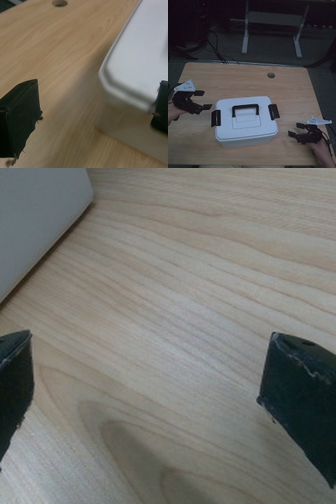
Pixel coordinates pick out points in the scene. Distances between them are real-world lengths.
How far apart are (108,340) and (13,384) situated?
6.9cm

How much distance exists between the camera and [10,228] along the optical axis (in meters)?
0.156

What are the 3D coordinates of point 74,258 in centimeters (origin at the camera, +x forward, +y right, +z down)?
(18.3, -5.8, -4.8)

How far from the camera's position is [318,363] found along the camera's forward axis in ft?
0.255

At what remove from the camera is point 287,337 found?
3.57 inches

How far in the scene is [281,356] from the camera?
8.9cm

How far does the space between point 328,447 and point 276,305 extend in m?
0.076

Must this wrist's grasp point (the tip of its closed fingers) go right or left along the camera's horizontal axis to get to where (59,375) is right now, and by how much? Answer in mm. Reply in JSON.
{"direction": "left", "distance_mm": 41}

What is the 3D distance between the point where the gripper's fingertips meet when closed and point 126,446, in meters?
0.036

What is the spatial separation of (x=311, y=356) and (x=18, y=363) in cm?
7.7

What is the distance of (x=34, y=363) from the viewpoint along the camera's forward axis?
0.471 feet

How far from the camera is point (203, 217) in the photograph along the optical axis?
182mm

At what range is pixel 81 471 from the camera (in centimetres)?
11.2

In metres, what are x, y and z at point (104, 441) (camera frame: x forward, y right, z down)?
(0.117, -0.025, 0.042)

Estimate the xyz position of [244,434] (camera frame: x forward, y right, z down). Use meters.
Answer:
(0.113, 0.026, 0.035)

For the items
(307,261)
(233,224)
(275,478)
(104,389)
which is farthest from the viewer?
(233,224)

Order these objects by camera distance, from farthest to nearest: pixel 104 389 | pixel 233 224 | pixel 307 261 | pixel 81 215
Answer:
pixel 81 215 > pixel 233 224 > pixel 307 261 > pixel 104 389

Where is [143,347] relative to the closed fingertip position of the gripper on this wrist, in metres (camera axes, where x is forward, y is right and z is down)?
(0.026, -0.001, -0.001)

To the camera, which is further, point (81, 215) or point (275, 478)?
point (81, 215)

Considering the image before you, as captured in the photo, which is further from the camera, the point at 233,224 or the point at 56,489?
the point at 233,224

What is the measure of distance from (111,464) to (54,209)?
0.489ft

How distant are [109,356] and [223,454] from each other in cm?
6.3

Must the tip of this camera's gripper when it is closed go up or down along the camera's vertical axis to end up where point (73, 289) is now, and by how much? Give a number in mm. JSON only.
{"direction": "up", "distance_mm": 33}

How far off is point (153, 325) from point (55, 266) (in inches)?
3.24

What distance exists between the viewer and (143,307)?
5.98 inches

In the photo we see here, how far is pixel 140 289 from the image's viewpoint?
15.9cm

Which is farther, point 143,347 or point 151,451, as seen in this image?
point 143,347
